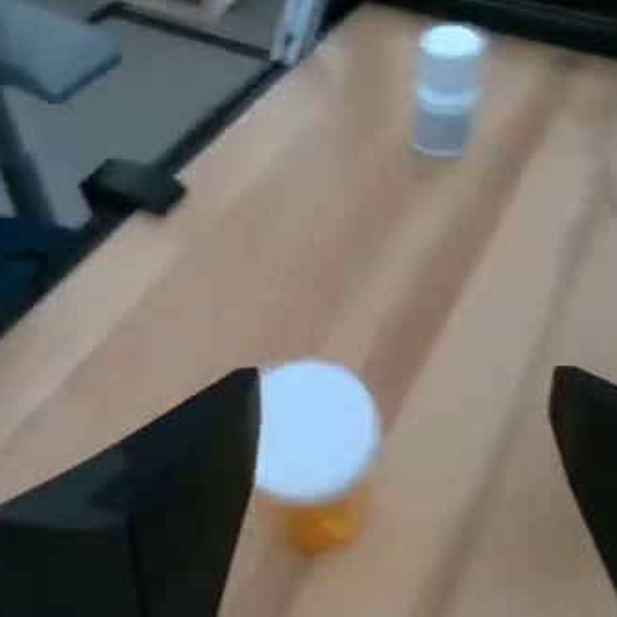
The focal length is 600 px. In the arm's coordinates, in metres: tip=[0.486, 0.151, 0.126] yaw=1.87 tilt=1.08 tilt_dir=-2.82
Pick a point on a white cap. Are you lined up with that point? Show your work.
White cap: pixel (320, 416)
Going straight down, the gripper lands at: (389, 590)
Gap right in the picture ≈ -0.021 m
Gap up in the picture ≈ 0.031 m
Picture right, in the arm's axes = (cos(yaw), sin(yaw)) = (cos(1.87), sin(1.87)) = (-0.295, 0.956)
Picture up, in the arm's axes = (-sin(yaw), cos(yaw)) = (-0.956, -0.295)
Move = gap right * picture right + gap up * picture up = -0.021 * (-0.295, 0.956) + 0.031 * (-0.956, -0.295) = (-0.023, -0.029) m
Goal = tip + move = (0.486, 0.151) + (-0.023, -0.029) = (0.463, 0.122) m
Distance to move = sqrt((-0.023)^2 + (-0.029)^2) = 0.037 m
Lined up (within 0.02 m)? 0.037 >= 0.02, so no
